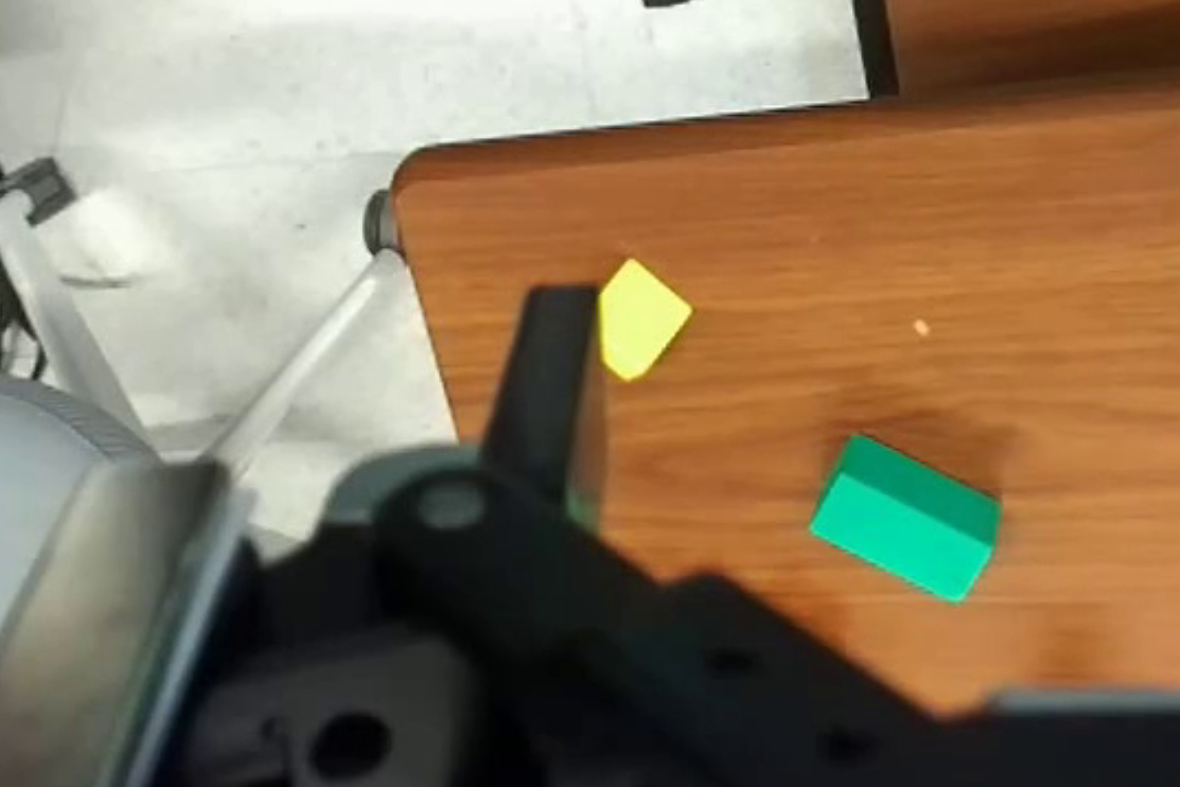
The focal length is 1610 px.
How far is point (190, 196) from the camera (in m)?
1.580
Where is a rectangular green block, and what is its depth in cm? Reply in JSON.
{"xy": [908, 519], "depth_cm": 58.1}
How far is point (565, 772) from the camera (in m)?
0.094
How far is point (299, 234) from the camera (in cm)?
156.8
